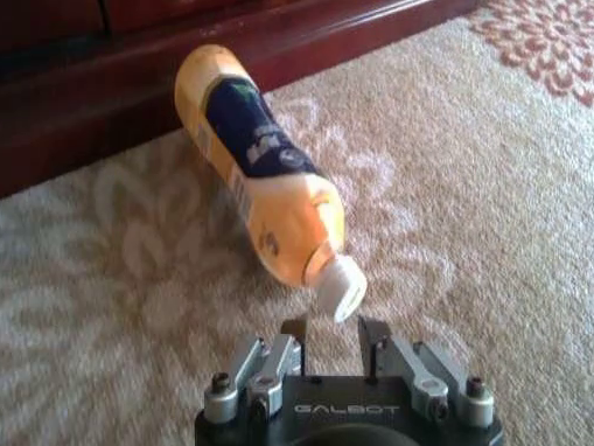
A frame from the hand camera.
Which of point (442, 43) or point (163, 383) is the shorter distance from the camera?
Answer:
point (163, 383)
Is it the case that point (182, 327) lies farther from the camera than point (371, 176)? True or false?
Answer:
False.
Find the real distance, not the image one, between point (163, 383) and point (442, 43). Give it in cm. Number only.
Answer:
45.9
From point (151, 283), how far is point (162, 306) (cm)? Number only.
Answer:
2.0
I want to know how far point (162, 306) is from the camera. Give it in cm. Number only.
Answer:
28.8
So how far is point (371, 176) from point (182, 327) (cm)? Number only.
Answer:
19.9
